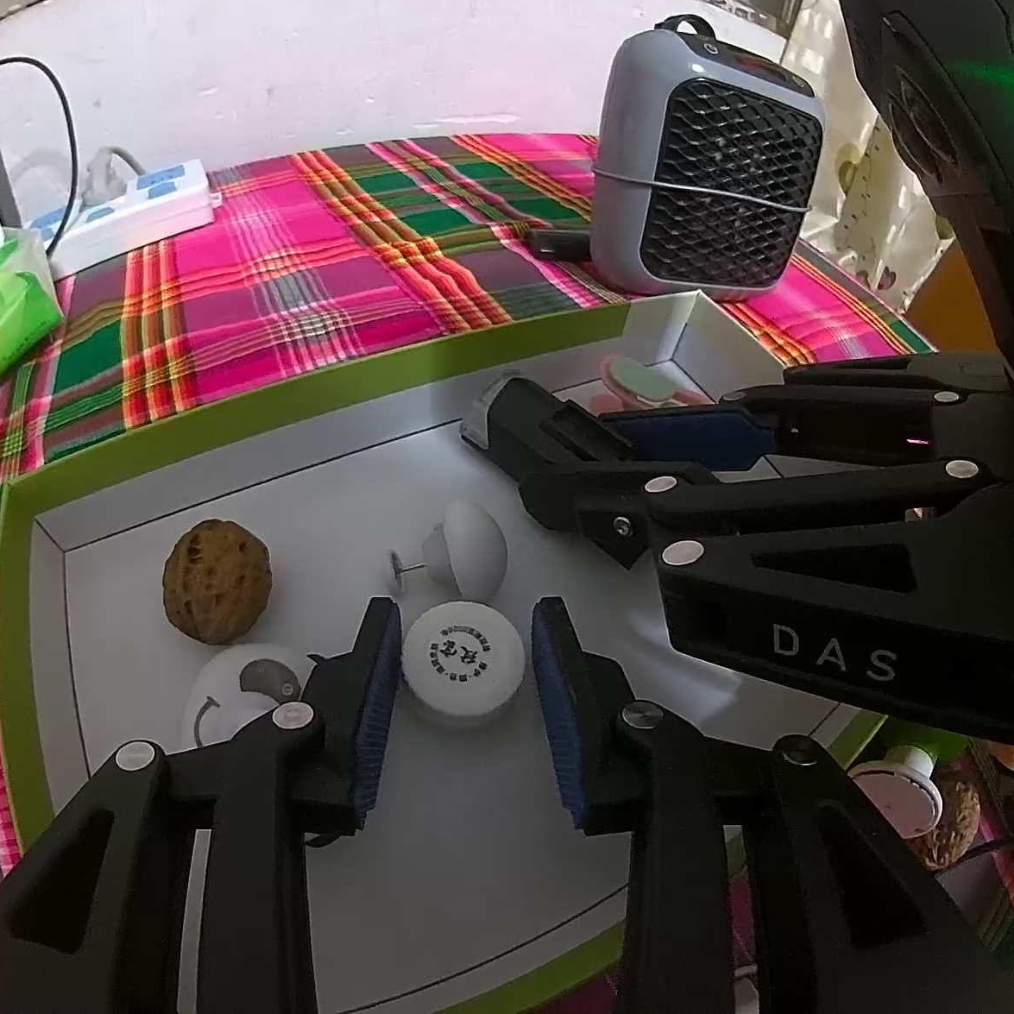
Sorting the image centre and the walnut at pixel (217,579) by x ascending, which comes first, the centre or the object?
The object.

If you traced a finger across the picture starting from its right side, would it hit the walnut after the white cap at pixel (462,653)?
Yes.

